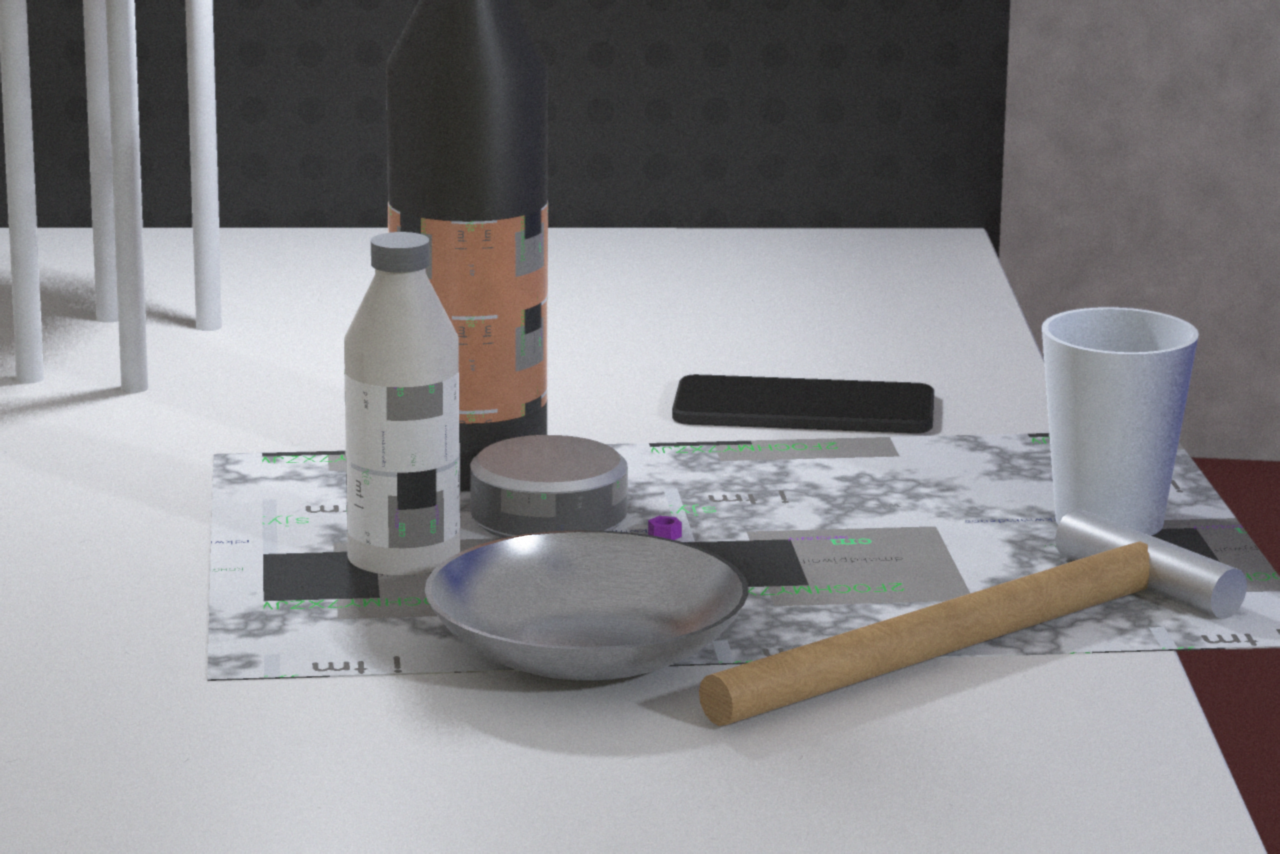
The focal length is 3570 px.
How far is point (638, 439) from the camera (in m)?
2.07
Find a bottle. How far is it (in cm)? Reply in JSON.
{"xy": [401, 417], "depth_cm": 182.9}
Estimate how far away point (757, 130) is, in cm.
247.0
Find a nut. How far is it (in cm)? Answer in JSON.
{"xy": [665, 527], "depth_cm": 190.5}
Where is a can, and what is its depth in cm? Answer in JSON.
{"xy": [548, 486], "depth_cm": 189.0}
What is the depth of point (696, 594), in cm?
178.9
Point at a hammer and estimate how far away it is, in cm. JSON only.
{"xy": [982, 616], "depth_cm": 176.0}
